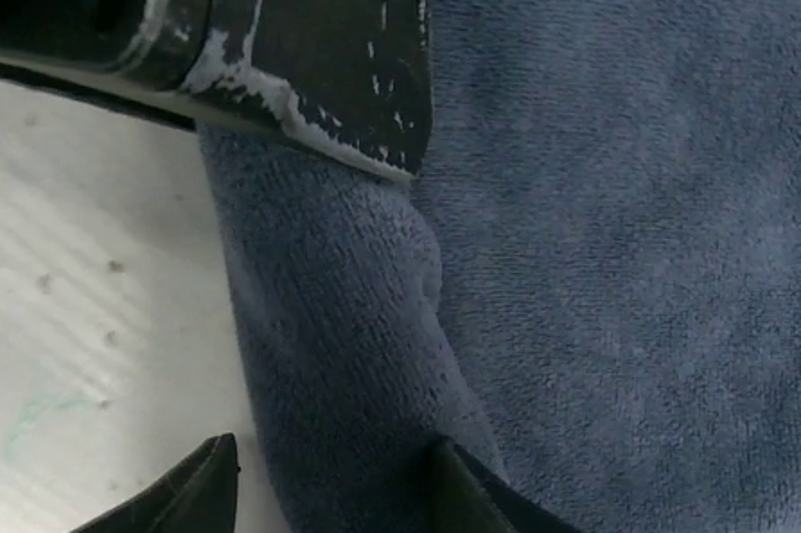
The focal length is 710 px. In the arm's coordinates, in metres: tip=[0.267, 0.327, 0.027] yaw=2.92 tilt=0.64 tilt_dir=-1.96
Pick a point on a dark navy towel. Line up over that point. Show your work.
Dark navy towel: at (604, 297)
Spot straight below the gripper: (331, 455)
Error right in the picture ≈ 0.066 m
Error up in the picture ≈ 0.031 m
Picture right, in the arm's axes = (cos(yaw), sin(yaw)) = (cos(2.92), sin(2.92)) = (-0.976, 0.220)
Picture up, in the arm's axes = (-sin(yaw), cos(yaw)) = (-0.220, -0.976)
Move = error right · picture right + error up · picture up = 0.066 · (-0.976, 0.220) + 0.031 · (-0.220, -0.976) = (-0.071, -0.016) m
New position = tip + move = (0.267, 0.327) + (-0.071, -0.016) = (0.196, 0.311) m
Length of the move = √((-0.071)² + (-0.016)²) = 0.073 m
Lined up to begin with (within 0.02 m)? 0.073 ≥ 0.02, so no
